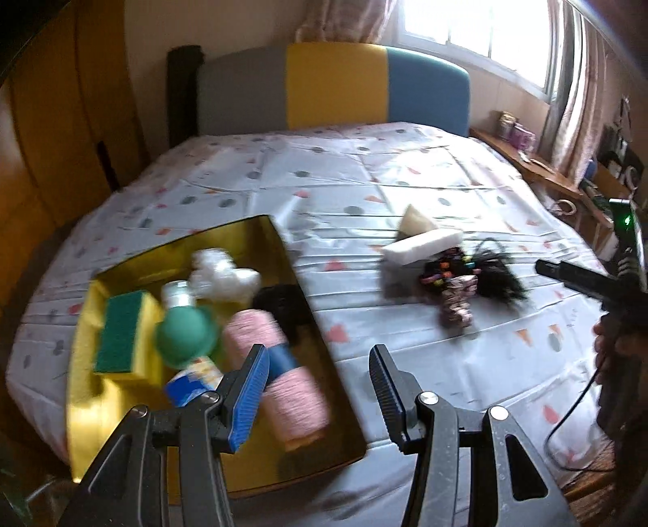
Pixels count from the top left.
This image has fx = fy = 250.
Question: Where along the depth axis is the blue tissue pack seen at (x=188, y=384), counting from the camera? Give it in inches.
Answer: 7.1 inches

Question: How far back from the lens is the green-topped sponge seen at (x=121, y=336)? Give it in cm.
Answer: 20.3 centimetres

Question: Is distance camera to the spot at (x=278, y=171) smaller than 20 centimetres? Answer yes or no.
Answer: No

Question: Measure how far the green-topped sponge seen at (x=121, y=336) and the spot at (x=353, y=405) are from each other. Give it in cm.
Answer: 24.5 centimetres

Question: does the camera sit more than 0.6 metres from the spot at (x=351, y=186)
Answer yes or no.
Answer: No

